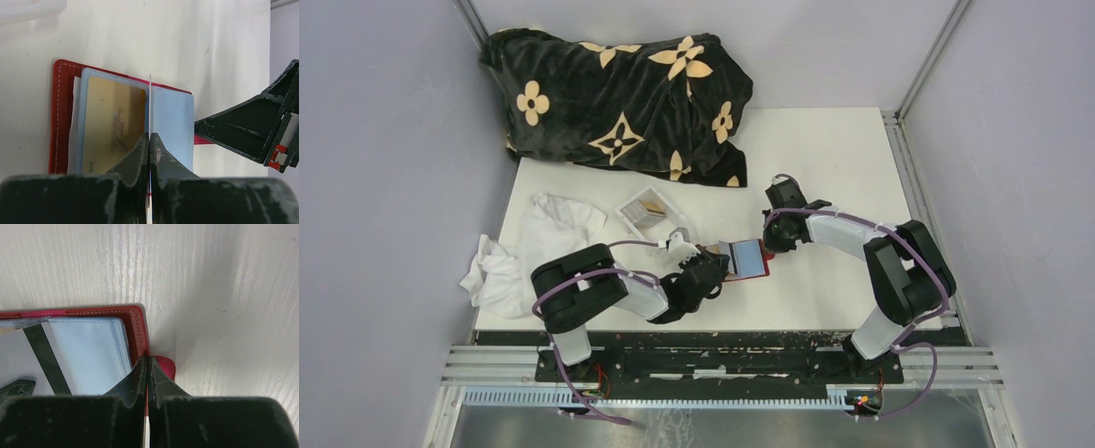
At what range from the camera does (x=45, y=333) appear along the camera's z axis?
0.507 feet

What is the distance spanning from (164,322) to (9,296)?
0.410 ft

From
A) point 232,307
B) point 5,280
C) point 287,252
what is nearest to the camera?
point 287,252

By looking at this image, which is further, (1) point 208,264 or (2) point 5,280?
(2) point 5,280

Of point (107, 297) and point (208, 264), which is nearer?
point (208, 264)

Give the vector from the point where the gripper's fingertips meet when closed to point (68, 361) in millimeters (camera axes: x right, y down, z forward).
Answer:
(-65, 4, 17)

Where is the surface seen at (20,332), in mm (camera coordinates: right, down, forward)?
(-95, -3, 148)

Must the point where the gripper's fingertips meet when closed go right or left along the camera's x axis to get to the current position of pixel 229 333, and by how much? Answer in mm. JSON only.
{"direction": "right", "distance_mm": 53}

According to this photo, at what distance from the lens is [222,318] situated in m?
0.126

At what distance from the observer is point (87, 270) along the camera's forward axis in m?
0.132

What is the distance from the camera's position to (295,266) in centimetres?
10.4

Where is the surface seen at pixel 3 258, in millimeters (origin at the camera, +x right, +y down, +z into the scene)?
(-104, -56, 142)

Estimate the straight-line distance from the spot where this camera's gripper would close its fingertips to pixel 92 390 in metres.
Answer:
0.062

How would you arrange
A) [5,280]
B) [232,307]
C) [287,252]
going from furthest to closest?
1. [5,280]
2. [232,307]
3. [287,252]

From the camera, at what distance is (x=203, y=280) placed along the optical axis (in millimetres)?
118

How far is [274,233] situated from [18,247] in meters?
0.155

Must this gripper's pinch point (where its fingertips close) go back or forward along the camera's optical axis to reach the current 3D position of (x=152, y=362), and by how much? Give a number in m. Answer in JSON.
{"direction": "back", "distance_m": 0.026}

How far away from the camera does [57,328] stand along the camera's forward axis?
0.499 ft

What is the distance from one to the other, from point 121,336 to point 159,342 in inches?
1.07

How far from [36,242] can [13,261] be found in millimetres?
27

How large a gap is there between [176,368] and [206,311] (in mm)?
51

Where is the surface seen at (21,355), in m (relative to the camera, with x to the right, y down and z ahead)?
(-0.098, 0.015, 0.153)

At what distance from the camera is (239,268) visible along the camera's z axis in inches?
4.34

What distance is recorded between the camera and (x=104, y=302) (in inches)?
5.55

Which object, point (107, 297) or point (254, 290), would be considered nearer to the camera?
point (254, 290)

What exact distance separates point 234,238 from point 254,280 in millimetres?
25

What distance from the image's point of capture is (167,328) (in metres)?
0.139
